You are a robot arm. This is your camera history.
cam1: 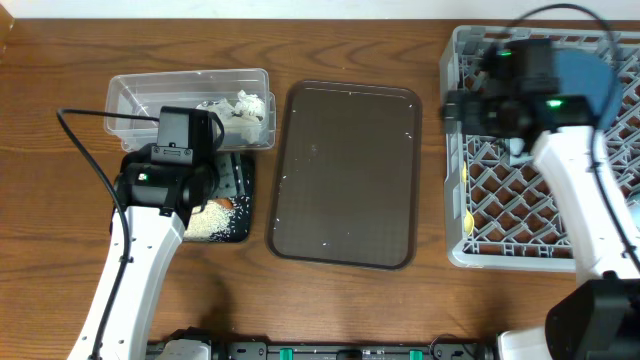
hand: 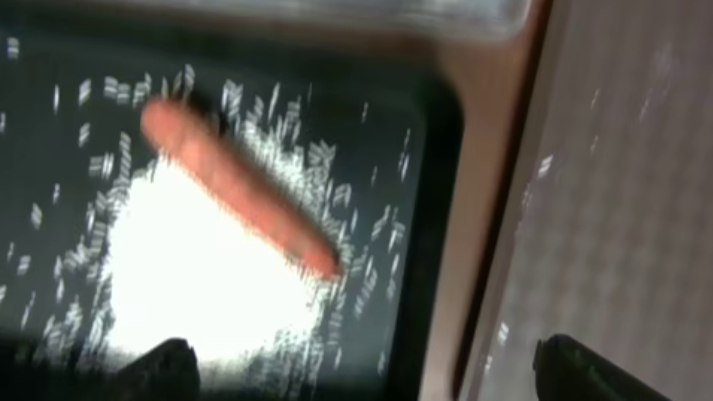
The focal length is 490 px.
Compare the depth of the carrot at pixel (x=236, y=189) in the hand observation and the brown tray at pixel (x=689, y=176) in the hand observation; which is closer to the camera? carrot
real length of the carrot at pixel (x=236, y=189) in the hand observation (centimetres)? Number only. 12.1
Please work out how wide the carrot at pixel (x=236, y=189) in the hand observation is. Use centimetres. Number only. 2.3
